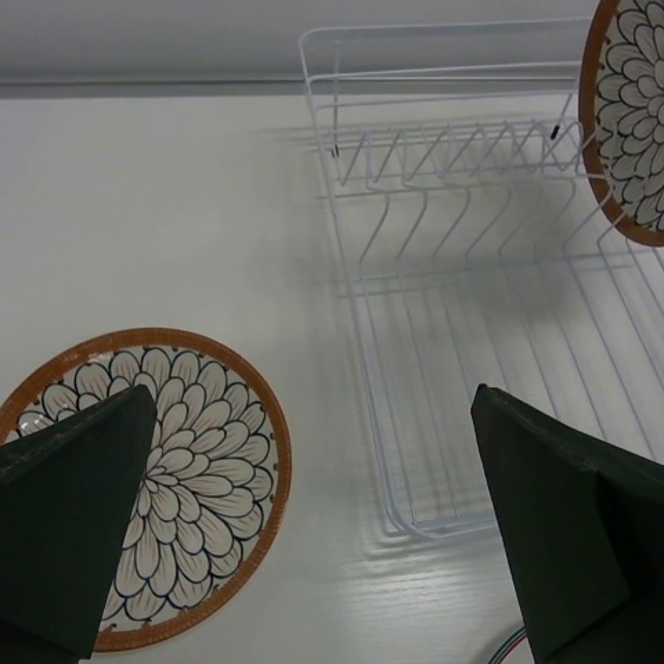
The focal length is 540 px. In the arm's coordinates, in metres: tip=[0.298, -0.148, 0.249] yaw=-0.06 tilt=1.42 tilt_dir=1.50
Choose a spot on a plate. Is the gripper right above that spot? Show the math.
Plate: pixel (213, 491)
Where the gripper would land: (293, 553)
Gap right in the image ≈ -0.056 m
Gap up in the image ≈ 0.039 m
Image right, in the arm's axes = (cos(yaw), sin(yaw)) = (cos(-0.06), sin(-0.06)) = (0.998, -0.060)
Image up, in the arm's axes = (-sin(yaw), cos(yaw)) = (0.060, 0.998)
Move = gap right × image right + gap up × image up = -0.056 × (0.998, -0.060) + 0.039 × (0.060, 0.998) = (-0.054, 0.042) m
New position = tip + move = (0.298, -0.148) + (-0.054, 0.042) = (0.244, -0.106) m
Length of the move = √((-0.054)² + 0.042²) = 0.068 m
Lined up (within 0.02 m)? 0.068 ≥ 0.02, so no
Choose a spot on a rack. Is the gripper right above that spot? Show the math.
Rack: pixel (490, 273)
Where the gripper would land: (293, 553)
Gap right in the image ≈ 0.166 m
Gap up in the image ≈ 0.231 m
Image right, in the arm's axes = (cos(yaw), sin(yaw)) = (cos(-0.06), sin(-0.06)) = (0.998, -0.060)
Image up, in the arm's axes = (-sin(yaw), cos(yaw)) = (0.060, 0.998)
Move = gap right × image right + gap up × image up = 0.166 × (0.998, -0.060) + 0.231 × (0.060, 0.998) = (0.180, 0.221) m
New position = tip + move = (0.298, -0.148) + (0.180, 0.221) = (0.478, 0.073) m
Length of the move = √(0.180² + 0.221²) = 0.285 m
Lined up (within 0.02 m)? 0.285 ≥ 0.02, so no
